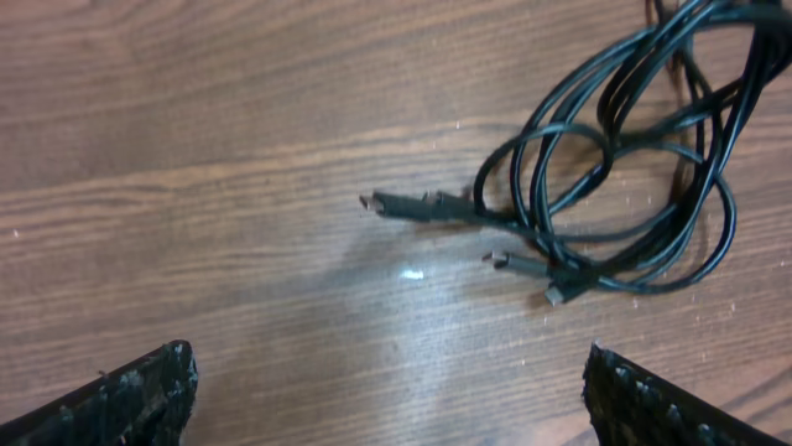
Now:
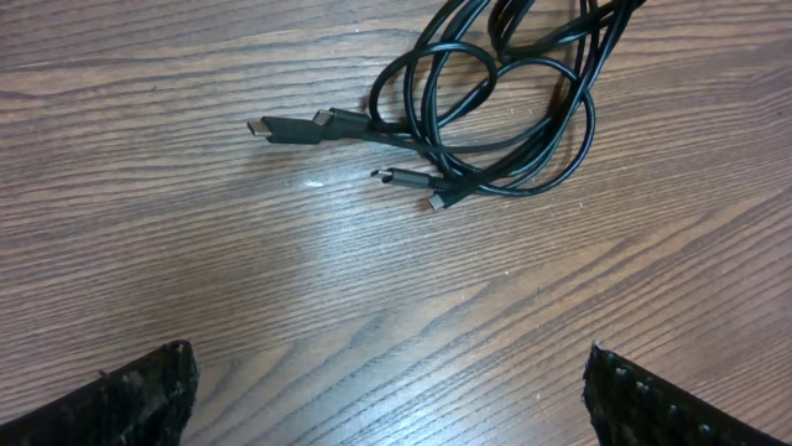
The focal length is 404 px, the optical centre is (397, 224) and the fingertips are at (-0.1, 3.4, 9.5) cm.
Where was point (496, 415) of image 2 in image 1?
out of view
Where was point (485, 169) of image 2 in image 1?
[606, 261]
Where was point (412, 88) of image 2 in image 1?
[518, 174]
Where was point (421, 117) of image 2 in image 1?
[530, 203]
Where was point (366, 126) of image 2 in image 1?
[473, 213]
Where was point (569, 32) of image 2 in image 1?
[685, 117]
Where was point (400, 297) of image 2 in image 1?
[513, 415]
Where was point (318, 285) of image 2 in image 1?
[417, 392]
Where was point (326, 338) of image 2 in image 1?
out of view
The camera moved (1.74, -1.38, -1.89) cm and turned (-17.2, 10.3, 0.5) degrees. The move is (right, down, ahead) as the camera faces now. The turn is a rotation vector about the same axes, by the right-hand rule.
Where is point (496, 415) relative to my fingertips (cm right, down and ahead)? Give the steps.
Same point in image 1: out of view, so can't triangulate
Depth by eye ≈ 25.2 cm
Right of the camera ≈ 6.3 cm
Down from the camera ≈ 12.0 cm
Offset = (right, down, depth) − fingertips = (6.3, 12.0, 25.2) − (-0.1, 3.4, 9.5) = (6.4, 8.6, 15.7) cm
If I closed now, would that point be between the fingertips? no
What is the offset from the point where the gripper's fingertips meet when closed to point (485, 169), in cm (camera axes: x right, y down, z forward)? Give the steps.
Same point in image 1: (606, 261)
Lens distortion: small
With the camera's turn undone = (606, 261) rotated by (17.2, -10.3, -0.5) degrees = (523, 138)
Disparity in x = 523 − 485 = 38 px
Pixels from centre = 523 − 397 = 126 px
Depth = (focal length × move right − pixels from centre × move ahead) / disparity = (404 × 1.74 − 126 × (-1.89)) / 38 = (702.96 − (-238.14)) / 38 = 941.1 / 38 = 24.8 cm
Right of the camera = (x − centre x) × depth / focal length = (485 − 397) × 24.8 / 404 = 5.4 cm
Down from the camera = (y − centre y) × depth / focal length = (169 − 224) × 24.8 / 404 = -3.4 cm
Offset = (right, down, depth) − fingertips = (5.4, -3.4, 24.8) − (-0.1, 3.4, 9.5) = (5.5, -6.8, 15.3) cm
If I closed now, would that point be between the fingertips? no
